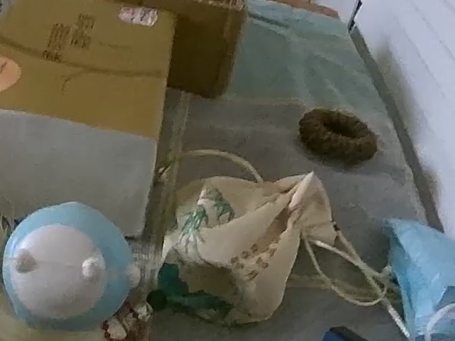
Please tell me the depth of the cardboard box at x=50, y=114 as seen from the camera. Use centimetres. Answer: The cardboard box at x=50, y=114 sits about 20.6 cm away.
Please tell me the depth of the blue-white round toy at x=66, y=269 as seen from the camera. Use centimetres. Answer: The blue-white round toy at x=66, y=269 sits about 17.3 cm away.
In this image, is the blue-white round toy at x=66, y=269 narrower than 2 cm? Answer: no
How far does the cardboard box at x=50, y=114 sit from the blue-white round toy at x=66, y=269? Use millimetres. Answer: Straight line: 65 mm.
